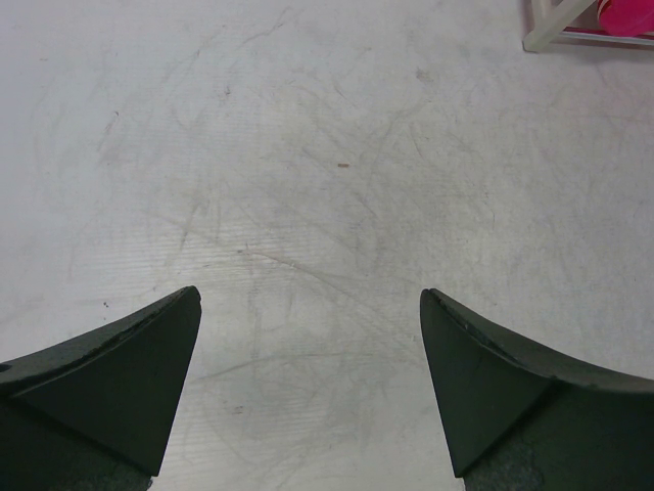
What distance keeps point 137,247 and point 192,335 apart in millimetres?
219

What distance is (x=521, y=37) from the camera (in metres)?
0.431

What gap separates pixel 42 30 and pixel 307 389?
1.242ft

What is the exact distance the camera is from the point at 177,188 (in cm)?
34.2

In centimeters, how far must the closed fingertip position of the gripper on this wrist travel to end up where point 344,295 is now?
20.9

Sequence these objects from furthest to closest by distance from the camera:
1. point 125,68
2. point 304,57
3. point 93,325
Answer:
1. point 304,57
2. point 125,68
3. point 93,325

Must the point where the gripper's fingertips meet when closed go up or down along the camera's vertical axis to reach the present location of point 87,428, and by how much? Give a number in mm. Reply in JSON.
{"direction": "down", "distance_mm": 18}

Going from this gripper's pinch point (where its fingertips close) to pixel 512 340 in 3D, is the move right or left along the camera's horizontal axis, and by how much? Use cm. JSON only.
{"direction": "right", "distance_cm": 4.9}

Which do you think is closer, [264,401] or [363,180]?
[264,401]

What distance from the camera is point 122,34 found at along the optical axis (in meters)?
0.351

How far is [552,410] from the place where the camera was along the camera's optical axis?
63 millimetres

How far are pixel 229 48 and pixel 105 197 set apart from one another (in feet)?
0.572

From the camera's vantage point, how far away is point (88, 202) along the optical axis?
32.7 centimetres

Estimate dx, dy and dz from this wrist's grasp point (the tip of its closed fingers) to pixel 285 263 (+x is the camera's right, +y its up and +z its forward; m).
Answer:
(-0.029, 0.006, 0.201)

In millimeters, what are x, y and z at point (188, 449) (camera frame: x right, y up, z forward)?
(-108, -158, 316)

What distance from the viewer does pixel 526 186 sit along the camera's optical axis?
40.6 cm

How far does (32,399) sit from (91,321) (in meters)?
0.288

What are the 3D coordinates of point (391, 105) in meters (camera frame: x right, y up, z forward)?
(0.065, 0.140, 0.391)

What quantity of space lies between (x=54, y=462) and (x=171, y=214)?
0.945 ft

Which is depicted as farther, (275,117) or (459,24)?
(459,24)

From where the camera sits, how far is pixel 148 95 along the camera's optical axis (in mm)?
348

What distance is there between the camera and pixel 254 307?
341mm

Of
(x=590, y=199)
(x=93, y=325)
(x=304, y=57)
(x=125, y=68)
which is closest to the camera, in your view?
(x=93, y=325)

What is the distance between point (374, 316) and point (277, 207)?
130 millimetres

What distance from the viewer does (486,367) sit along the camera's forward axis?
88 mm

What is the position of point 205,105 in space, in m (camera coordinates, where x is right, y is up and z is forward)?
(-0.106, 0.128, 0.356)
